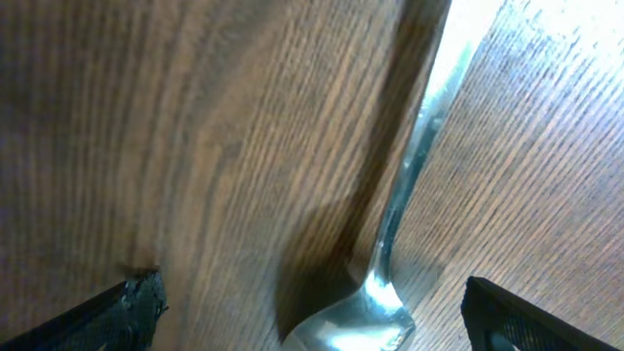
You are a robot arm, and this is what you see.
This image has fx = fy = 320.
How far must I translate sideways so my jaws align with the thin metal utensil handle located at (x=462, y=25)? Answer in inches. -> Just about 1.4 in to the right.
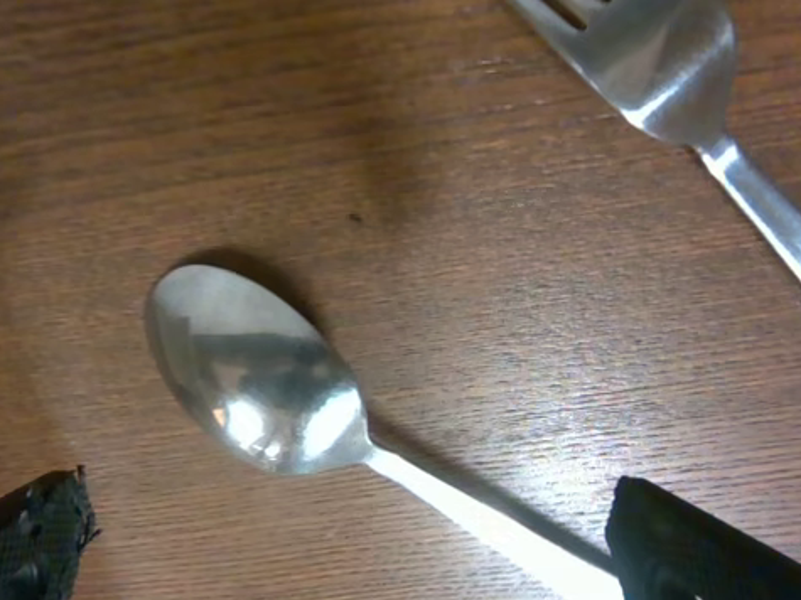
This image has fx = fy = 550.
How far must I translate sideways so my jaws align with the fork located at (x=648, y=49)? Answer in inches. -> Just about 2.7 in to the right.
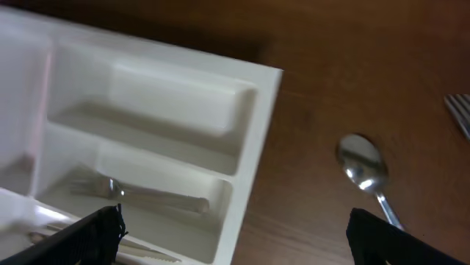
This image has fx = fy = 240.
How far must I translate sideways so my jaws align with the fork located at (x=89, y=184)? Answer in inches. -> Just about 7.8 in to the left.
